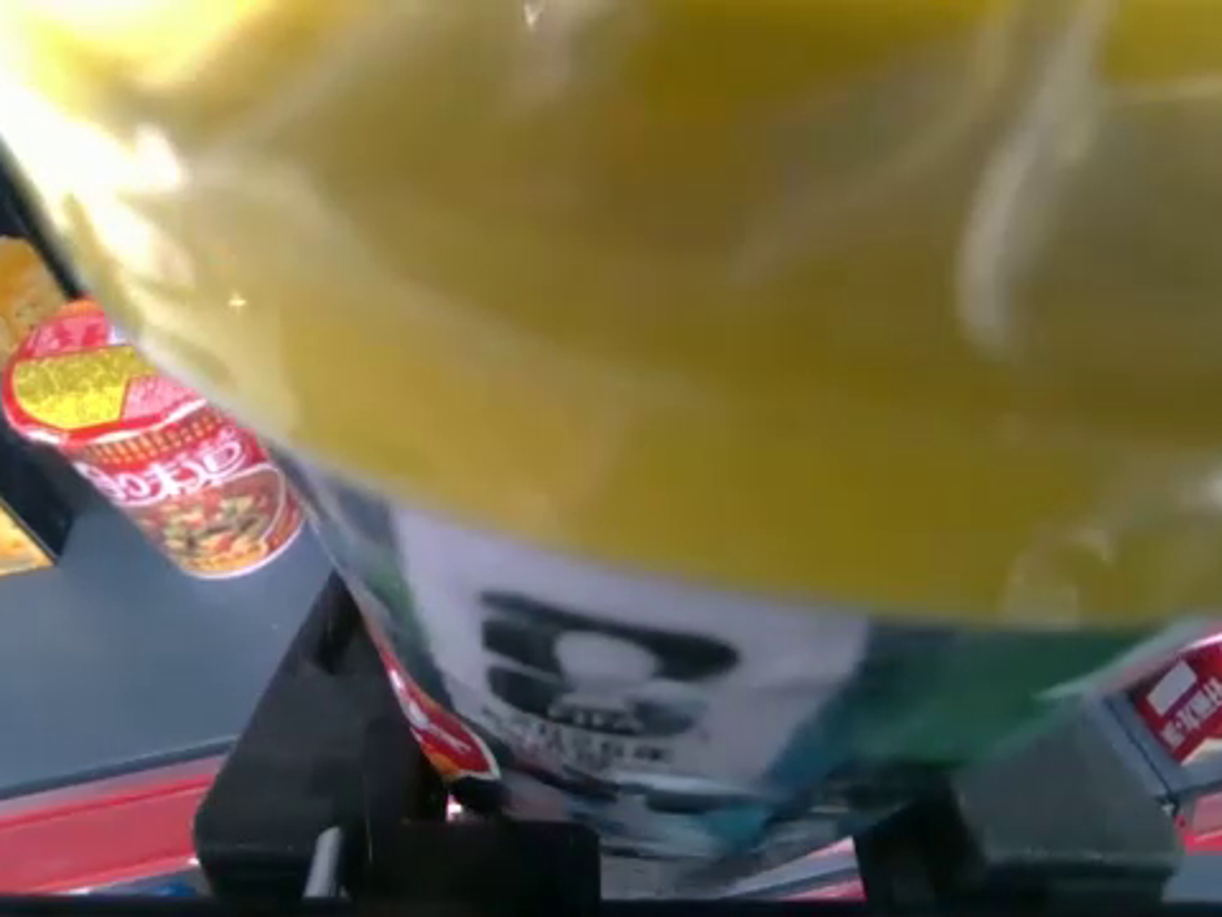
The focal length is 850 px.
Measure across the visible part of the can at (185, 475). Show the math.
Real size ≈ 12.2 cm
Endpoints: (26, 340), (278, 554)
Apparent size = sqrt((278 - 26)^2 + (554 - 340)^2) = 331 px
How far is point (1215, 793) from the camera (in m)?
0.623
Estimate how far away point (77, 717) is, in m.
0.318
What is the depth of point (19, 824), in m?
0.299
